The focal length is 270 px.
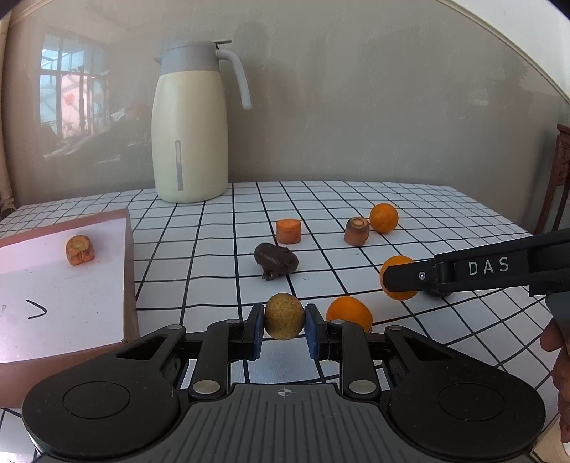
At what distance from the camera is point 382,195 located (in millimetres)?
492

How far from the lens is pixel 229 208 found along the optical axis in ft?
1.296

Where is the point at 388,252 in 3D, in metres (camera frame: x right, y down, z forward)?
(0.121, 0.007, 0.300)

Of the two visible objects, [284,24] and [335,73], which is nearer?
[284,24]

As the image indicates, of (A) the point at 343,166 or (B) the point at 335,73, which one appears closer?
(B) the point at 335,73

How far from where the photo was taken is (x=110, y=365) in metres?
0.061

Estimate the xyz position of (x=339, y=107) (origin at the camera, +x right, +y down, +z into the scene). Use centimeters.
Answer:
(11.4, -29.5, 50.5)

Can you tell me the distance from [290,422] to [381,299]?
0.641 feet

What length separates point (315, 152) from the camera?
1.786 feet

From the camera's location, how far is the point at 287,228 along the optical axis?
0.967 ft

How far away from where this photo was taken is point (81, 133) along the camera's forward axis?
0.418 m

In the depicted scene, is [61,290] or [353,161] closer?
[61,290]

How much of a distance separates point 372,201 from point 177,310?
0.377 m

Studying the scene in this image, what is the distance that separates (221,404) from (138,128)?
562 mm

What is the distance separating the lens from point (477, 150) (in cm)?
60.7

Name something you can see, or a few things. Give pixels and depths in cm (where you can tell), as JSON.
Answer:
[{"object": "brown tray", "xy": [130, 271]}, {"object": "yellowish-brown speckled fruit", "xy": [284, 316], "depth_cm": 13.5}]

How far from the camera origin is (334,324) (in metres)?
0.103

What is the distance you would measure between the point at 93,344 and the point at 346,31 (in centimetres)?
65.8
